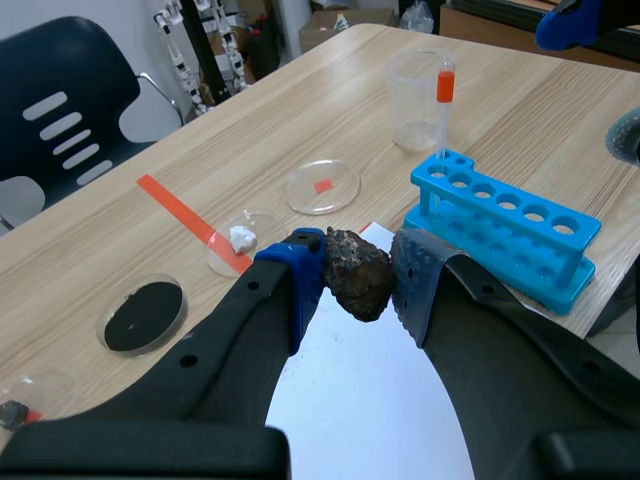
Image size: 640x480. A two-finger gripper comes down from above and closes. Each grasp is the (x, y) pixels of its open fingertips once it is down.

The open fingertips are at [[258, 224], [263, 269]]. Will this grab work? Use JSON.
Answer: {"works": false, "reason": "slips"}

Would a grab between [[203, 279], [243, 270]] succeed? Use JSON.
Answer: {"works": false, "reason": "misses"}

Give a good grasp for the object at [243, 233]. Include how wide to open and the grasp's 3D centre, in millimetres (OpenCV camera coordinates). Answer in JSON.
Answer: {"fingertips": [[224, 246], [264, 236]], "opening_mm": 46, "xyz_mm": [-86, -7, 428]}

